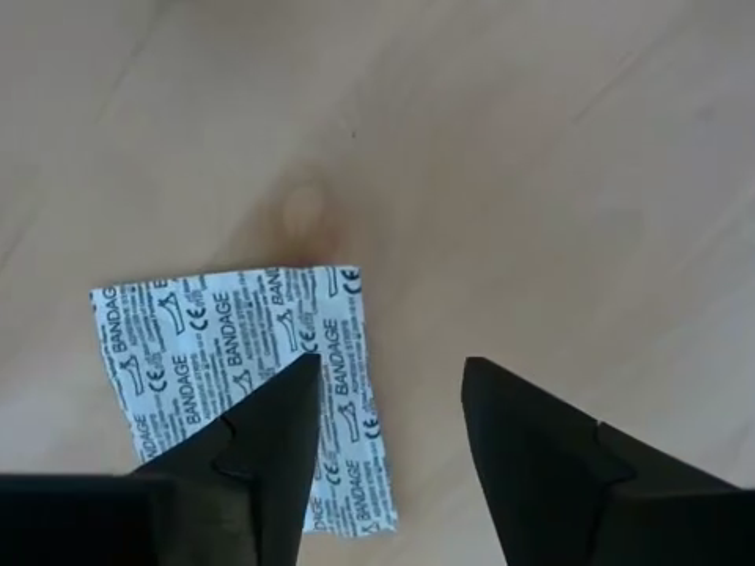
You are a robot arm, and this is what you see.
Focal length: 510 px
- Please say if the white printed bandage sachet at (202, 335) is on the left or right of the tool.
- Looks like left.
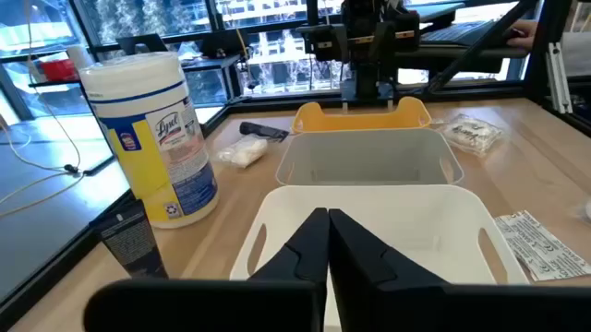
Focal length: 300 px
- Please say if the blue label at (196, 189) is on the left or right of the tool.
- Looks like left.
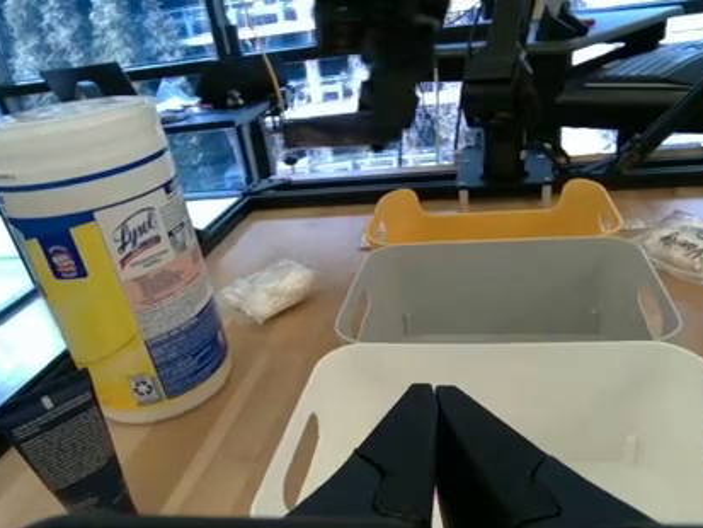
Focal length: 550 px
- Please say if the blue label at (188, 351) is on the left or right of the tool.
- Looks like left.
